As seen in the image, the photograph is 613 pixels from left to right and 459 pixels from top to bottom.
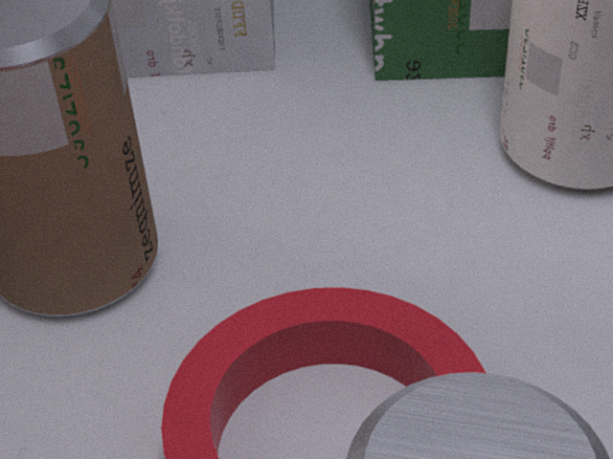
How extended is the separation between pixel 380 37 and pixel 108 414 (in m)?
0.211

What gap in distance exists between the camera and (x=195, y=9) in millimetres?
505

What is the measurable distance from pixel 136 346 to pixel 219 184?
0.296ft

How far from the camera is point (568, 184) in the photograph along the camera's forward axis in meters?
0.456

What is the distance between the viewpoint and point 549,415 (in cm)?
22.5

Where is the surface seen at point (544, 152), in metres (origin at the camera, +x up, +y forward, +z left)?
(0.031, 0.451, -0.095)

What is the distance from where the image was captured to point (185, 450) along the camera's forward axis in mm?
354

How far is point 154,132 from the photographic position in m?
0.502

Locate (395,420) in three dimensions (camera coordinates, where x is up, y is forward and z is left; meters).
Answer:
(-0.038, 0.226, -0.018)

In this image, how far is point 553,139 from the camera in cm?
44.4

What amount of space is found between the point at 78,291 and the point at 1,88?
0.094 metres

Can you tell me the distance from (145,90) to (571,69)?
20.2cm

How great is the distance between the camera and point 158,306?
0.429m

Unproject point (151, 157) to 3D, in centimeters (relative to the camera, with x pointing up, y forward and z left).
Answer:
(3.1, 49.0, 6.7)

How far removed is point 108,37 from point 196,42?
0.506 feet

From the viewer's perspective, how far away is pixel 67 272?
406 mm

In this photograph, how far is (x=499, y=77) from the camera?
20.43 inches

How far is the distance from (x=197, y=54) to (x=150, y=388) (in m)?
0.182
